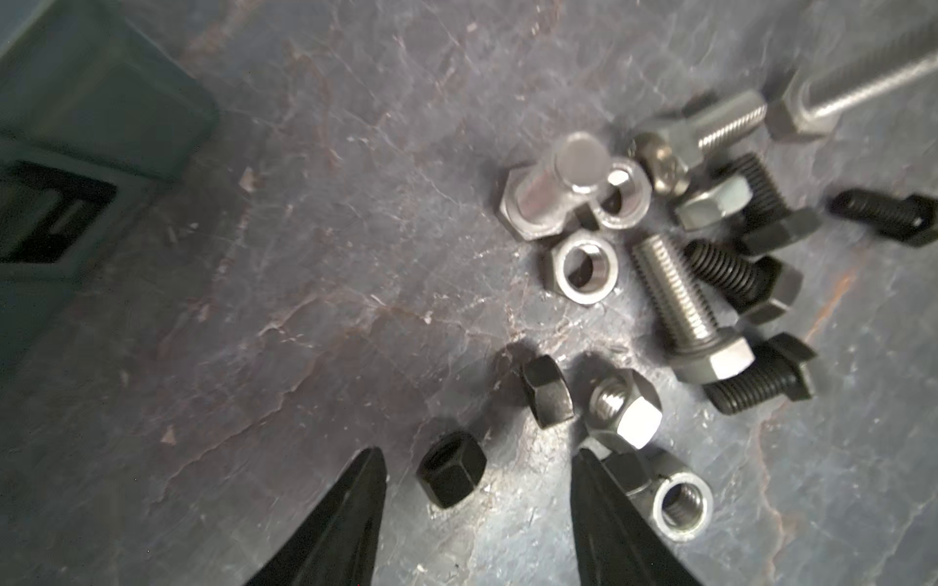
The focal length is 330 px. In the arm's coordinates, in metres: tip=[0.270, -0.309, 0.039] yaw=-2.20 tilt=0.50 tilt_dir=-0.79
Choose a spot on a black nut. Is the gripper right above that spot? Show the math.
Black nut: at (451, 469)
Going straight down, the gripper lands at: (468, 450)
Gap right in the picture ≈ -0.006 m
Gap up in the picture ≈ -0.003 m
Picture right, in the arm's axes = (cos(yaw), sin(yaw)) = (cos(-2.20), sin(-2.20)) = (-0.589, -0.808)
Picture up, in the arm's axes = (-sin(yaw), cos(yaw)) = (0.808, -0.589)
Move = gap right × picture right + gap up × picture up = -0.006 × (-0.589, -0.808) + (-0.003) × (0.808, -0.589) = (0.001, 0.007) m
Goal = tip + move = (0.270, -0.309) + (0.001, 0.007) = (0.271, -0.302) m
Distance to move = √(0.001² + 0.007²) = 0.007 m
Lined up (within 0.02 m)? 0.007 < 0.02, so yes
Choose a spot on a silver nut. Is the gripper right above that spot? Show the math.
Silver nut: at (584, 259)
Going straight down, the gripper lands at: (468, 450)
Gap right in the picture ≈ 0.045 m
Gap up in the picture ≈ 0.060 m
Picture right, in the arm's axes = (cos(yaw), sin(yaw)) = (cos(-2.20), sin(-2.20)) = (-0.589, -0.808)
Picture up, in the arm's axes = (-sin(yaw), cos(yaw)) = (0.808, -0.589)
Move = gap right × picture right + gap up × picture up = 0.045 × (-0.589, -0.808) + 0.060 × (0.808, -0.589) = (0.022, -0.072) m
Goal = tip + move = (0.270, -0.309) + (0.022, -0.072) = (0.292, -0.381) m
Distance to move = √(0.022² + (-0.072)²) = 0.075 m
Lined up (within 0.02 m)? 0.075 ≥ 0.02, so no
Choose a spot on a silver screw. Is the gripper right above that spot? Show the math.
Silver screw: at (711, 352)
Going straight down, the gripper lands at: (468, 450)
Gap right in the picture ≈ 0.080 m
Gap up in the picture ≈ 0.030 m
Picture right, in the arm's axes = (cos(yaw), sin(yaw)) = (cos(-2.20), sin(-2.20)) = (-0.589, -0.808)
Picture up, in the arm's axes = (-sin(yaw), cos(yaw)) = (0.808, -0.589)
Move = gap right × picture right + gap up × picture up = 0.080 × (-0.589, -0.808) + 0.030 × (0.808, -0.589) = (-0.023, -0.082) m
Goal = tip + move = (0.270, -0.309) + (-0.023, -0.082) = (0.247, -0.391) m
Distance to move = √((-0.023)² + (-0.082)²) = 0.085 m
Lined up (within 0.02 m)? 0.085 ≥ 0.02, so no
